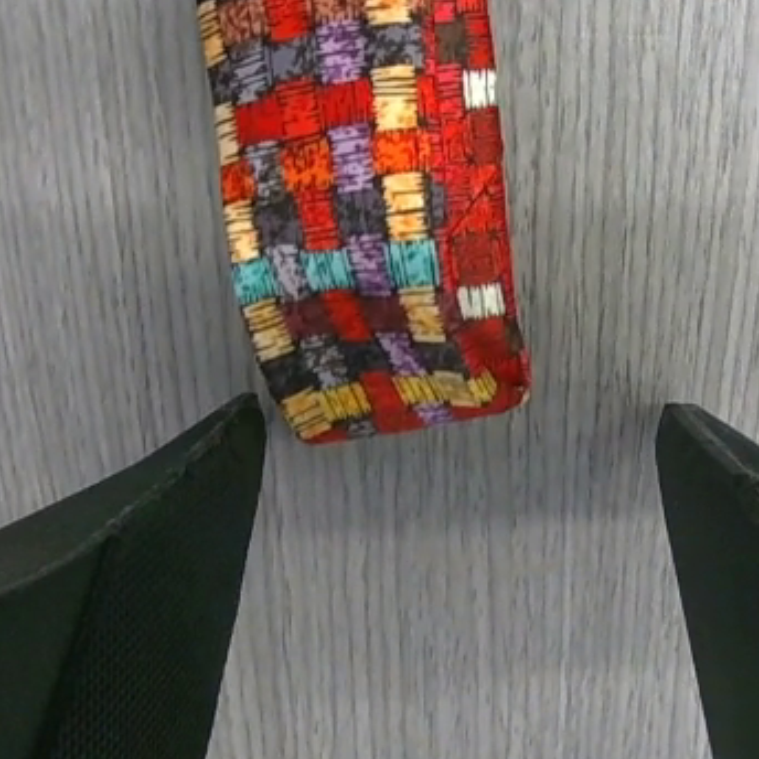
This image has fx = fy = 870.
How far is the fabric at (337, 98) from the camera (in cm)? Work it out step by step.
True span ≈ 4.0 cm
Edges: (214, 113), (495, 80)
Apparent span = √((495 − 214)² + (113 − 80)²) = 283 px
Distance from the camera = focal length × true span / apparent span = 870 × 4.0 / 283 = 12.3 cm
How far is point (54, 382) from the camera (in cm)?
15.1
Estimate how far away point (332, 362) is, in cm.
12.6
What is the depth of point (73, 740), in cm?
7.6
